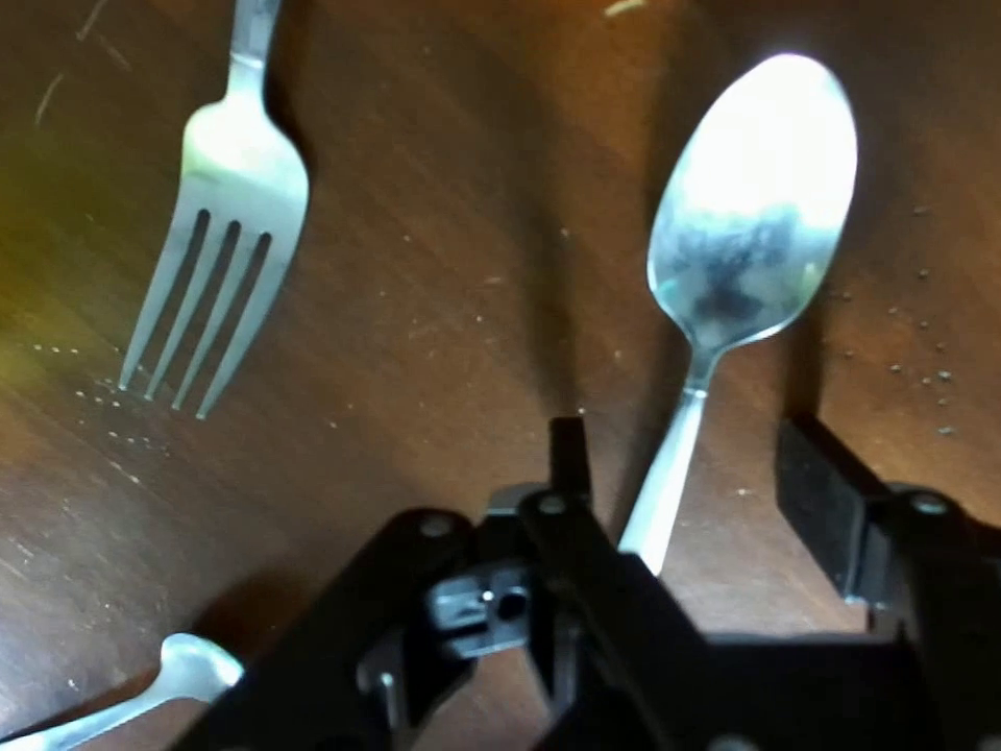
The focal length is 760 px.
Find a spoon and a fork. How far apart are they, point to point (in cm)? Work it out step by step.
Spoon: pixel (753, 210), depth ≈ 14.6 cm
Fork: pixel (243, 170), depth ≈ 15.9 cm
Difference across the image ≈ 10.3 cm
Depth difference = 15.9 - 14.6 = 1.3 cm
Straight-line distance = √(difference across the image² + depth difference²) = √(10.3² + 1.3²) = 10.4 cm
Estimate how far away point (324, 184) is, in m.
0.16
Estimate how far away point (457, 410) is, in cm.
17.8
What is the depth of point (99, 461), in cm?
19.8
